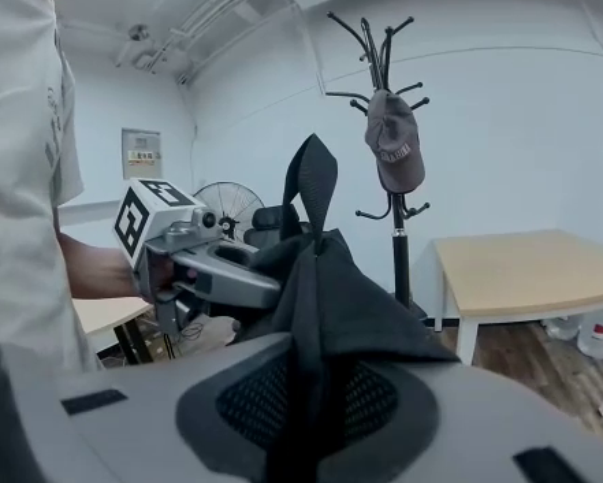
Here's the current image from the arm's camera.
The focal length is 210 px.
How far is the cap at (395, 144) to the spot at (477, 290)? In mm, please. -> 570
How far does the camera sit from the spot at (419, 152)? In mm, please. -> 477
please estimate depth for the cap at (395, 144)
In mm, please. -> 448
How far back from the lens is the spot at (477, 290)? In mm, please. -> 563
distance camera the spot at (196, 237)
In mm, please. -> 207
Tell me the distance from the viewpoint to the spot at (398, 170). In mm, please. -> 497
